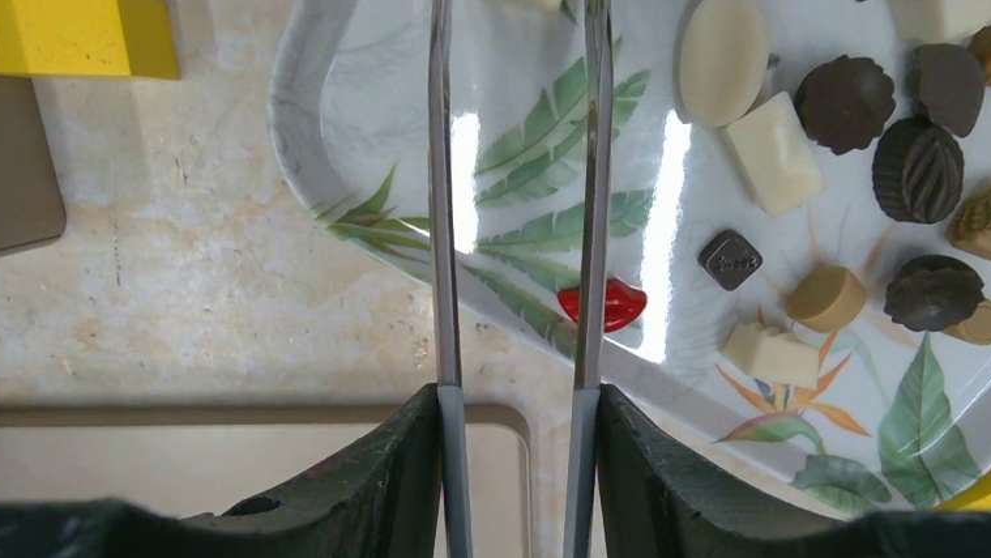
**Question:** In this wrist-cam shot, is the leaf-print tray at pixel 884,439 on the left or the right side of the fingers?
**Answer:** right

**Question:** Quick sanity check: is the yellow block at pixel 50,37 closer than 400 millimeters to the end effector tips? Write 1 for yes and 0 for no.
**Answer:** 1

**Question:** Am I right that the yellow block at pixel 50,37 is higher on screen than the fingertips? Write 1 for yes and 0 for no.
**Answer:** 1

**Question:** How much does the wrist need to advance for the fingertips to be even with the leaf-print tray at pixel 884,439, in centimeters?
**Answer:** approx. 3.4 centimeters

